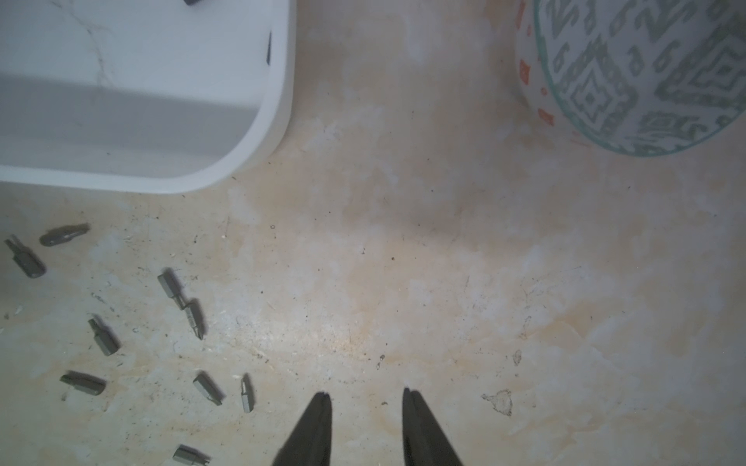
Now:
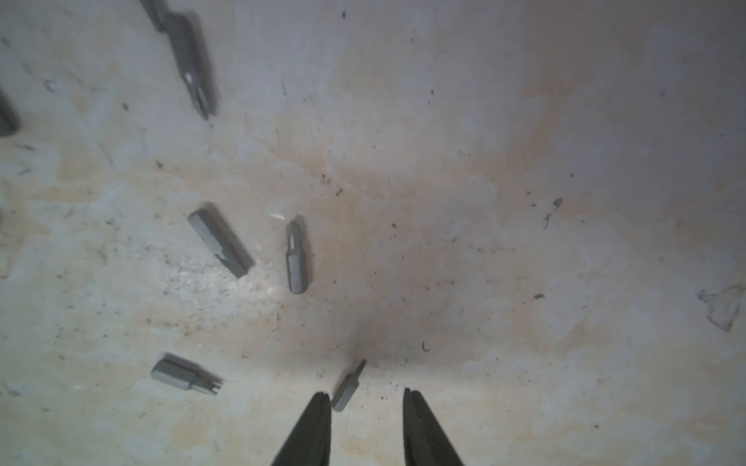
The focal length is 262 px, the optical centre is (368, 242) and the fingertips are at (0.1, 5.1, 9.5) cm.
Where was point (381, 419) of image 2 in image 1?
out of view
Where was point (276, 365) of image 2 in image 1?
[239, 448]
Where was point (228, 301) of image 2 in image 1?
[213, 416]
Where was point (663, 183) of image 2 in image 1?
[439, 343]
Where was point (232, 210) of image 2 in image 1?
[214, 373]
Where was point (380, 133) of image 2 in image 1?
[284, 335]
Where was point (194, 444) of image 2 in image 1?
out of view
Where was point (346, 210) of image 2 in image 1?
[271, 369]
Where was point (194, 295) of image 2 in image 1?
[195, 414]
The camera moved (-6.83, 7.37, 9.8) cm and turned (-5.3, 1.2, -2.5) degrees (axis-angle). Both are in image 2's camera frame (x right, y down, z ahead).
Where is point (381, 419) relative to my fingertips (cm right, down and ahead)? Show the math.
Same point in image 1: out of view, so can't triangulate
Depth by eye ≈ 12.0 cm
Right of the camera ≈ 0.6 cm
Down from the camera ≈ 7.5 cm
Offset = (right, down, depth) - fingertips = (0.6, 7.5, 12.0) - (0.1, 5.1, 9.5) = (0.5, 2.4, 2.5) cm
Between the fingers? no
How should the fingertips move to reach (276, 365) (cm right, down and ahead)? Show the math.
Same point in image 1: (239, 448)
Lens distortion: small, but non-square pixels can throw off triangulation
Depth by eye ≈ 10.8 cm
Right of the camera ≈ -3.8 cm
Down from the camera ≈ 4.7 cm
Offset = (right, down, depth) - fingertips = (-3.8, 4.7, 10.8) - (0.1, 5.1, 9.5) = (-3.9, -0.4, 1.3) cm
Between the fingers? maybe
